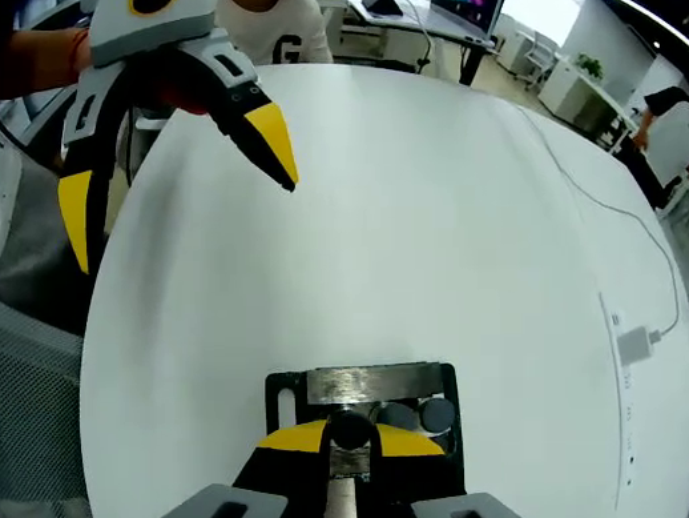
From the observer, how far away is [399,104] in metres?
0.37

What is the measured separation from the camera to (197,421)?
15.5 cm

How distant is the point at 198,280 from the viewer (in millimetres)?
207

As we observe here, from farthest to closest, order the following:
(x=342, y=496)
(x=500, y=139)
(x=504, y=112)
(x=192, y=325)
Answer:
(x=504, y=112), (x=500, y=139), (x=192, y=325), (x=342, y=496)

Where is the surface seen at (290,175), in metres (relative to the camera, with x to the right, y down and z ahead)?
(-0.027, -0.042, 0.135)

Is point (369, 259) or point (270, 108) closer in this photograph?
point (270, 108)

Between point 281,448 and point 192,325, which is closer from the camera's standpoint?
point 281,448

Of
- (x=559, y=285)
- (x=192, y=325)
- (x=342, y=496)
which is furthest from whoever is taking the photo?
(x=559, y=285)

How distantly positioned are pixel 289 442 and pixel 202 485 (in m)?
0.14

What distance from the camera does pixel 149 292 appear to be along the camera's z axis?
197 millimetres

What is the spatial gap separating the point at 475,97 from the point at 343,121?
307 millimetres

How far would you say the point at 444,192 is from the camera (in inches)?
11.20

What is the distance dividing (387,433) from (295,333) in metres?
0.12

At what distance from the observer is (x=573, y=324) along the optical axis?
0.740 ft

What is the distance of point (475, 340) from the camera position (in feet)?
0.68

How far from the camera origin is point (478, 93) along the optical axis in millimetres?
452

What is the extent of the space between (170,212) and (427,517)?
0.961 feet

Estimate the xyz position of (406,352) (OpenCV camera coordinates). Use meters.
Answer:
(0.046, 0.068, 0.197)

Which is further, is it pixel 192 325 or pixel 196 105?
pixel 192 325

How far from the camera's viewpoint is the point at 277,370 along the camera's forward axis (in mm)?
181

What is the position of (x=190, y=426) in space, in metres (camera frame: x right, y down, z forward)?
(-0.110, 0.115, 0.152)

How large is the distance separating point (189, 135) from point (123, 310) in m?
0.23

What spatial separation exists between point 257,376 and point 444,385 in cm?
13.6
